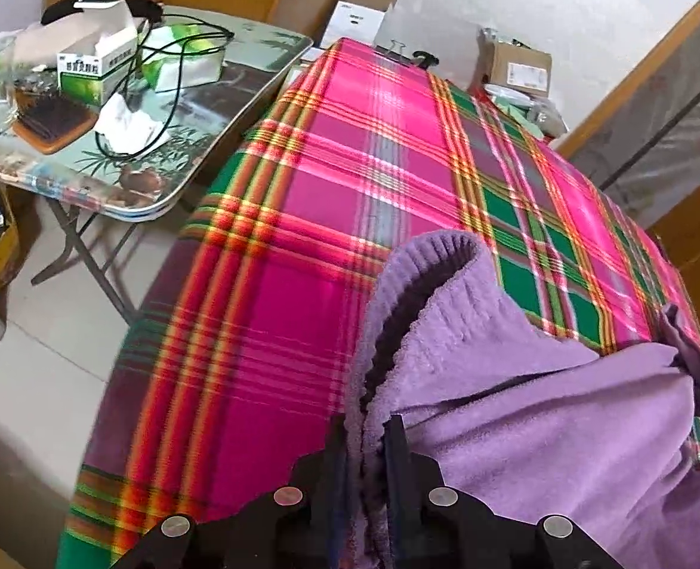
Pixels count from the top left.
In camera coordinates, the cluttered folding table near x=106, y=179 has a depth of 301mm.
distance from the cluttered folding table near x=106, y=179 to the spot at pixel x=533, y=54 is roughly 1180mm
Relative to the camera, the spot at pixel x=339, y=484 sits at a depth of 79mm.
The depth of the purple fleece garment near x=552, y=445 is 152mm.
